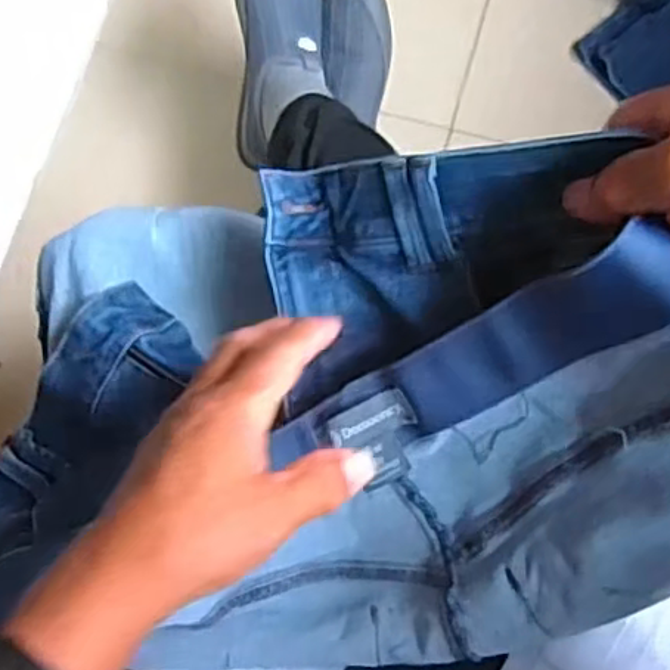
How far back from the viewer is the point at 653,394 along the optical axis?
0.39m

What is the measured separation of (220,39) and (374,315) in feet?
2.52

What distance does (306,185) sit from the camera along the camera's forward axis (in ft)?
1.65

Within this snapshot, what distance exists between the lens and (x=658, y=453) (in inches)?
15.39

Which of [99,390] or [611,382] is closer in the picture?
[611,382]

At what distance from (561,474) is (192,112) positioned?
83.2cm

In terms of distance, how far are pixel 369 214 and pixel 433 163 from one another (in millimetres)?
49

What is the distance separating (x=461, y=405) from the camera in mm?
444

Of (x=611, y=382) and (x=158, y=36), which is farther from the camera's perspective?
(x=158, y=36)

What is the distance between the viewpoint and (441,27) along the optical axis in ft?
3.73

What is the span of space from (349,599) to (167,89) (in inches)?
31.78

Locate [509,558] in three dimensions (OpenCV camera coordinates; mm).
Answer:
(95, 122, 451)

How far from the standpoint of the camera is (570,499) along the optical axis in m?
0.43

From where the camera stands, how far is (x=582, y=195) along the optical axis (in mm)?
399

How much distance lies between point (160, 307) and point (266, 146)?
1.456ft

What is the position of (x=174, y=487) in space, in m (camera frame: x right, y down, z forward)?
(-0.067, 0.064, 0.348)

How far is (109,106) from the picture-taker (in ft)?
3.50

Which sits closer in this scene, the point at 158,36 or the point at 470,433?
the point at 470,433

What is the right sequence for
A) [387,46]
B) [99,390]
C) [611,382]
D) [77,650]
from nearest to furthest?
[77,650]
[611,382]
[99,390]
[387,46]

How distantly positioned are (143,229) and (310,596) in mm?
249

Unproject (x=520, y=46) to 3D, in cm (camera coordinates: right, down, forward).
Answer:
(23.6, -36.4, 113.0)

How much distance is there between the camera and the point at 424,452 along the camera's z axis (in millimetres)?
469

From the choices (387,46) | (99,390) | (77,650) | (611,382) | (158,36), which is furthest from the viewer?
(158,36)
